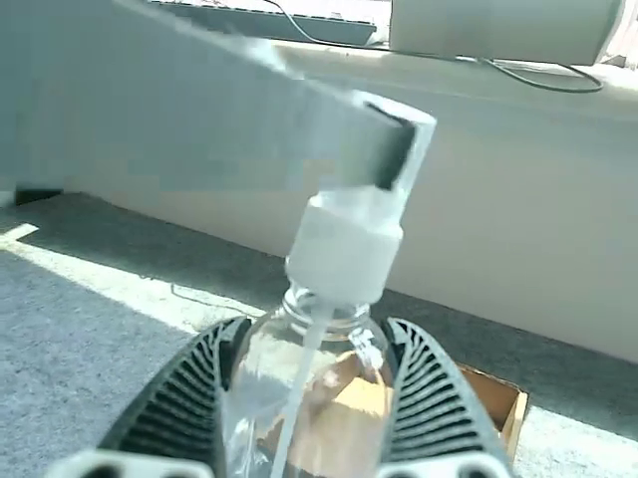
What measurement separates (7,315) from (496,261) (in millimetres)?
506

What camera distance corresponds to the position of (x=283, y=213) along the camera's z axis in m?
0.58

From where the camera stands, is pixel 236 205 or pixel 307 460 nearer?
pixel 307 460

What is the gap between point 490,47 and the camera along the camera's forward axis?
0.38 m

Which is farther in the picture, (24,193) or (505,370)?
(24,193)

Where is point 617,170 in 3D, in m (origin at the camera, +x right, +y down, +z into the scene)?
(0.257, -0.062, 0.403)

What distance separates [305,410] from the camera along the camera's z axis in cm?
10.3

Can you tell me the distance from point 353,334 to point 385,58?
38.5 centimetres

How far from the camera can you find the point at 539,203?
442 mm

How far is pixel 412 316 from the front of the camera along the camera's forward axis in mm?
501

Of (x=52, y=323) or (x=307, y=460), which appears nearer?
(x=307, y=460)

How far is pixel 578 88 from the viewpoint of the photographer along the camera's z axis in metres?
0.35

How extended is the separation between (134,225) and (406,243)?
15.50 inches

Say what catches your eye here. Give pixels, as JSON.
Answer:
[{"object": "clear bottle", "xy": [310, 389]}]

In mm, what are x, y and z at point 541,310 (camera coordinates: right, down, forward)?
(225, 75, 479)

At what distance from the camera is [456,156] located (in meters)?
0.46

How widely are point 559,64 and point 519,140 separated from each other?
91mm

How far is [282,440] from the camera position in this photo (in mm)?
104
